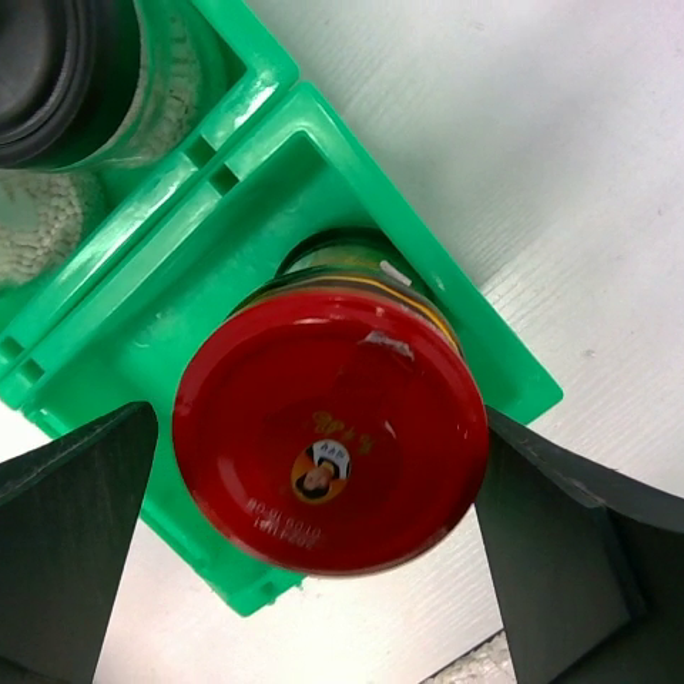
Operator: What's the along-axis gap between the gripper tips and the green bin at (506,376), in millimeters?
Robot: 20 millimeters
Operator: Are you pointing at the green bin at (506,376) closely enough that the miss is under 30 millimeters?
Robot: nope
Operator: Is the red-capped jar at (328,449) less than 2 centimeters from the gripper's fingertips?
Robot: nope
